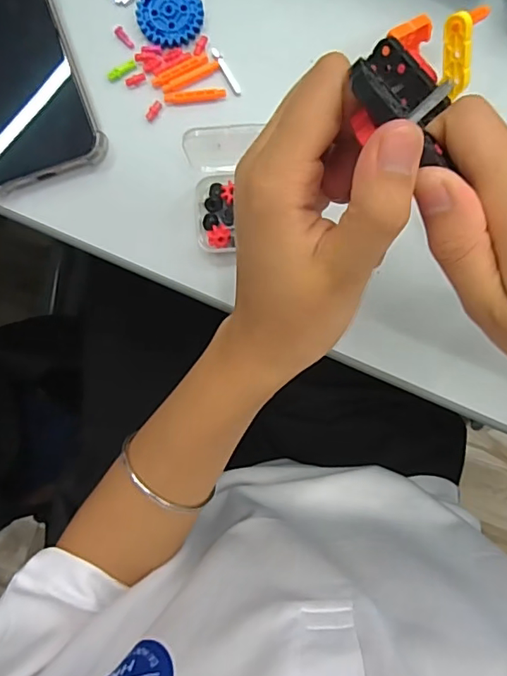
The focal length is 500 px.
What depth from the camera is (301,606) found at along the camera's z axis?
0.259 metres

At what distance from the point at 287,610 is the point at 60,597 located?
0.456ft

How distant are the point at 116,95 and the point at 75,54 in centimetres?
3.5

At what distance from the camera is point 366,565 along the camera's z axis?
0.986ft

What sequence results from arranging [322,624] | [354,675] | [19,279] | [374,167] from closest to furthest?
[374,167] → [354,675] → [322,624] → [19,279]

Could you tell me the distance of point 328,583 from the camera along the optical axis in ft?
0.911

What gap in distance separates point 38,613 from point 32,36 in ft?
1.097

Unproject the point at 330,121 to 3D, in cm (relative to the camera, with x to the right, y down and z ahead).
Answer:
(2.6, -7.4, 16.7)

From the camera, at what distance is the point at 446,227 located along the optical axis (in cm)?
16.5

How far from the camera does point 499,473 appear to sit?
929 millimetres

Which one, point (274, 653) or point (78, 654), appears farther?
point (78, 654)

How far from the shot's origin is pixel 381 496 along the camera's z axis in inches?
15.04

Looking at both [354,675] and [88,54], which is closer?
[354,675]

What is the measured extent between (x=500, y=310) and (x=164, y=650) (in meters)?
0.211

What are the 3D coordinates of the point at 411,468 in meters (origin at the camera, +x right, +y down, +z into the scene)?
(0.142, 0.117, 0.443)

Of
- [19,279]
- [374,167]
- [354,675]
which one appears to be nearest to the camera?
[374,167]

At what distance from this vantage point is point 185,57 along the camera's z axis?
304 mm

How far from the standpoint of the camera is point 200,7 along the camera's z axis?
30.0 centimetres

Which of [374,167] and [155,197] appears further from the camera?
[155,197]

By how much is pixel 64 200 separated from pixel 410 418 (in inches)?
12.57

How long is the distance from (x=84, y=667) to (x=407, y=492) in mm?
246

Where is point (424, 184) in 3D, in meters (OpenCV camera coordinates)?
(0.056, -0.051, 0.161)

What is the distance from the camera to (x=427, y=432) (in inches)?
18.03
